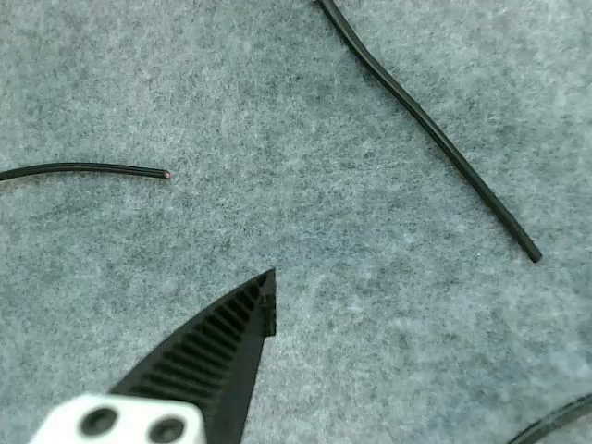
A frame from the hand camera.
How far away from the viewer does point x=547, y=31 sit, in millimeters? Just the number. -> 151
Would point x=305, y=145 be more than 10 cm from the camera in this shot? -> Yes.
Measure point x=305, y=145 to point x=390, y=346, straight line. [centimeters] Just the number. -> 8.4
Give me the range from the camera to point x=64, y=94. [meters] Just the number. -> 0.182
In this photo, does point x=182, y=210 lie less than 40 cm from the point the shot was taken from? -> Yes.
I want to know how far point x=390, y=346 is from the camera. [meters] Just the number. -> 0.160
